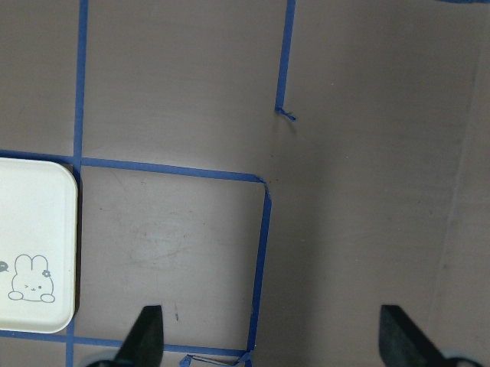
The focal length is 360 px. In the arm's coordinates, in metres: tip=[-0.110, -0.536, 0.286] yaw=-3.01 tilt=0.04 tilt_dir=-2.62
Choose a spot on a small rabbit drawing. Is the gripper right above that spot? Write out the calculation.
Small rabbit drawing: at (31, 280)
Where the gripper would land: (250, 207)
Error right in the image ≈ -0.285 m
Error up in the image ≈ -0.088 m
Image right, in the arm's axes = (cos(yaw), sin(yaw)) = (cos(-3.01), sin(-3.01)) = (-0.991, -0.131)
Image up, in the arm's axes = (-sin(yaw), cos(yaw)) = (0.131, -0.991)
Move = error right × image right + error up × image up = -0.285 × (-0.991, -0.131) + (-0.088) × (0.131, -0.991) = (0.271, 0.125) m
Goal = tip + move = (-0.110, -0.536) + (0.271, 0.125) = (0.161, -0.411) m
Distance to move = √(0.271² + 0.125²) = 0.298 m
Lined up (within 0.02 m)? 0.298 ≥ 0.02, so no
